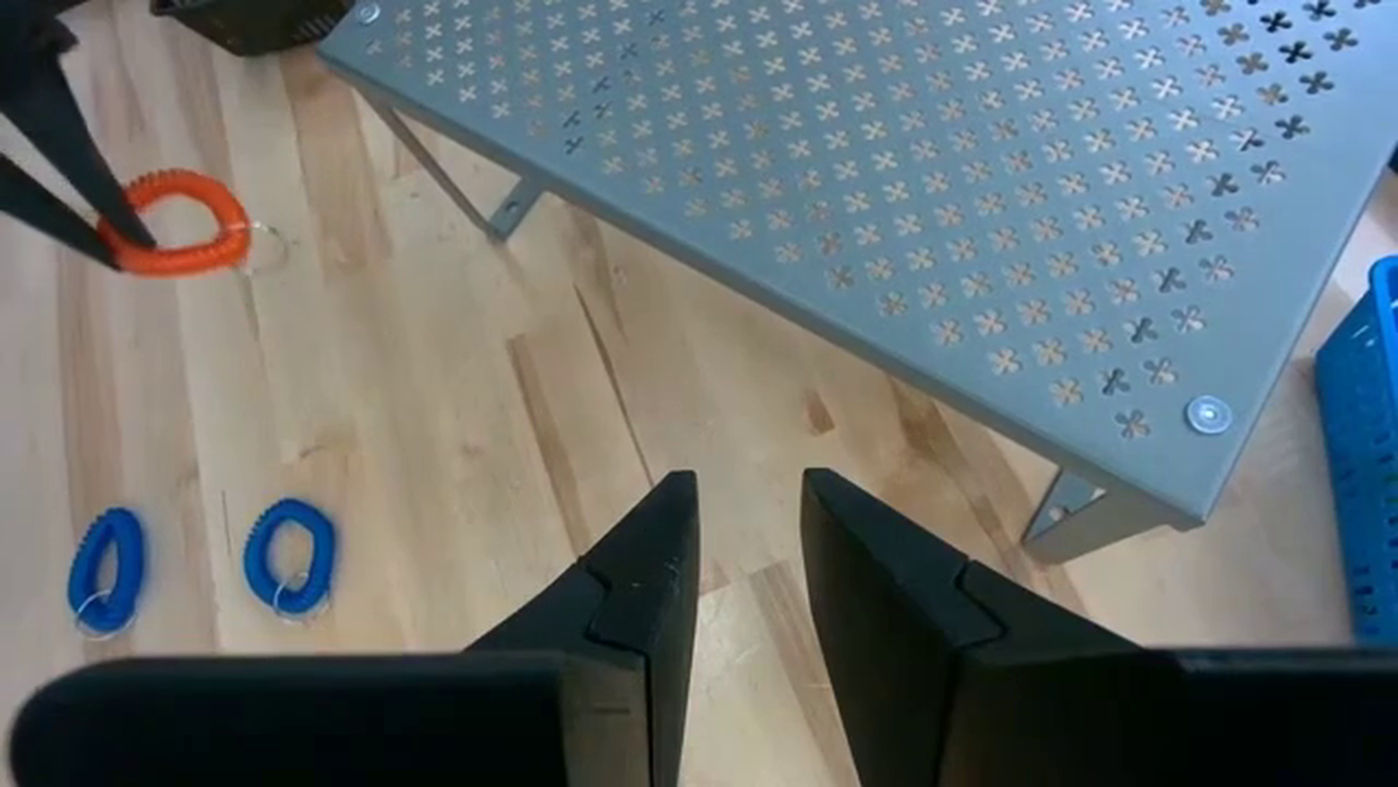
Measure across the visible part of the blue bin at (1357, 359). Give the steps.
Physical size ≈ 12.6 cm
Edges: (1356, 307), (1356, 635)
Size in pixels = 635 - 307 = 328 px
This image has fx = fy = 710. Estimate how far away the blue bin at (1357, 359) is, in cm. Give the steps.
Distance from the camera = focal length * physical size / size in pixels = 710 * 12.6 / 328 = 27.3 cm
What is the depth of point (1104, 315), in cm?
18.8
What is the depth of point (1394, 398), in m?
0.251
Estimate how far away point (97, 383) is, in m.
0.404
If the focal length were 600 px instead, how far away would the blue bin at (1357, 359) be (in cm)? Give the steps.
Distance from the camera = focal length * physical size / size in pixels = 600 * 12.6 / 328 = 23.0 cm
